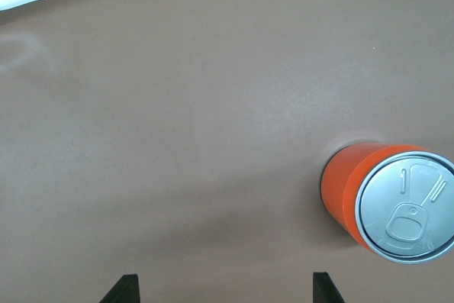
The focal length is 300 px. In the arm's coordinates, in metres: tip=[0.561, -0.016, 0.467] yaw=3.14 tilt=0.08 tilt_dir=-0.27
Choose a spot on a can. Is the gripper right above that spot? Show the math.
Can: pixel (400, 198)
Going straight down, the gripper lands at: (256, 176)
Gap right in the picture ≈ 0.215 m
Gap up in the picture ≈ -0.010 m
Picture right, in the arm's axes = (cos(yaw), sin(yaw)) = (cos(3.14), sin(3.14)) = (-1.000, 0.002)
Picture up, in the arm's axes = (-sin(yaw), cos(yaw)) = (-0.002, -1.000)
Move = gap right × picture right + gap up × picture up = 0.215 × (-1.000, 0.002) + (-0.010) × (-0.002, -1.000) = (-0.215, 0.010) m
Target = tip + move = (0.561, -0.016) + (-0.215, 0.010) = (0.346, -0.006) m
Length of the move = √((-0.215)² + 0.010²) = 0.215 m
Lined up (within 0.02 m)? 0.215 ≥ 0.02, so no
